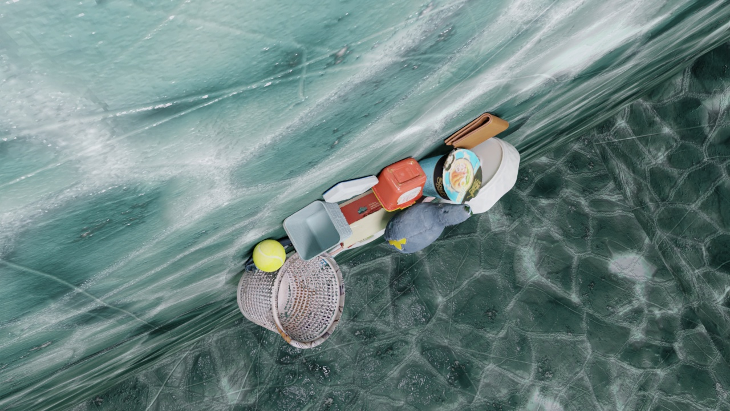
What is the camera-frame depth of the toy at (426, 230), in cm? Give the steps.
Opposite edges: (397, 250), (466, 204)
Actual span across the line of sight ≈ 17.2 cm
Apparent span = √((466 - 397)² + (250 - 204)²) = 83 px
Focal length ≈ 520 px
Distance from the camera = focal length × actual span / apparent span = 520 × 17.2 / 83 = 107.8 cm
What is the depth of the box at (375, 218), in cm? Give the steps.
Opposite edges: (343, 248), (398, 211)
Actual span across the line of sight ≈ 14.7 cm
Apparent span = √((398 - 343)² + (248 - 211)²) = 66 px
Distance from the camera = focal length × actual span / apparent span = 520 × 14.7 / 66 = 115.8 cm
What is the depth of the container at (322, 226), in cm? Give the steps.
Opposite edges: (291, 243), (342, 213)
Actual span across the line of sight ≈ 11.3 cm
Apparent span = √((342 - 291)² + (243 - 213)²) = 59 px
Distance from the camera = focal length × actual span / apparent span = 520 × 11.3 / 59 = 99.6 cm
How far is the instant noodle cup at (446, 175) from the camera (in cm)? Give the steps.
Opposite edges: (419, 163), (481, 164)
Actual span across the line of sight ≈ 12.8 cm
Apparent span = √((481 - 419)² + (164 - 163)²) = 62 px
Distance from the camera = focal length × actual span / apparent span = 520 × 12.8 / 62 = 107.4 cm
